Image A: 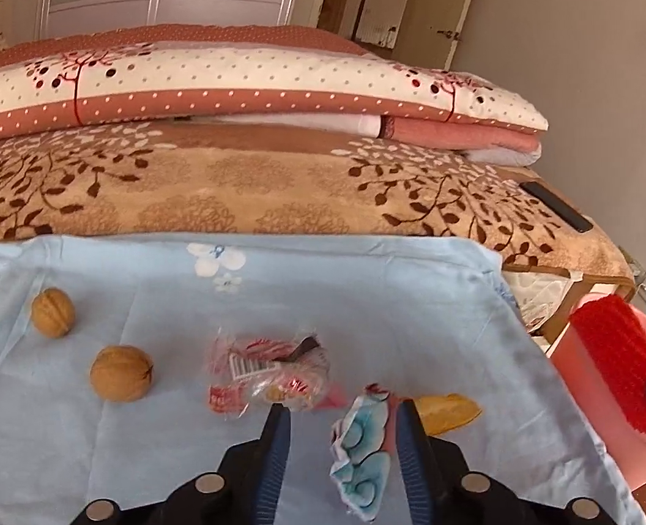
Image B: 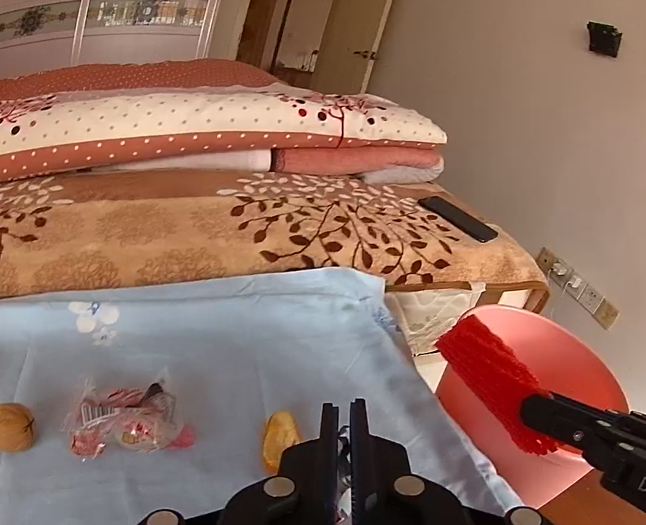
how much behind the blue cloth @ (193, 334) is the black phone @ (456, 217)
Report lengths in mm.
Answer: Roughly 351 millimeters
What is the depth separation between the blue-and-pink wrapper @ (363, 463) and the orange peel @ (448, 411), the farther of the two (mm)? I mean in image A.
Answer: Roughly 56 millimeters
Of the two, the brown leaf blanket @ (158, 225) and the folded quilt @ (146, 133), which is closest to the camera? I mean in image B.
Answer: The brown leaf blanket
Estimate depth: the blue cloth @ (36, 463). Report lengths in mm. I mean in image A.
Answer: Roughly 139 millimeters
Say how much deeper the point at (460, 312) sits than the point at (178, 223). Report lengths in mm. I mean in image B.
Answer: Roughly 175 millimeters
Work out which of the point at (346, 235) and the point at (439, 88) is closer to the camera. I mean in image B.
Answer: The point at (346, 235)
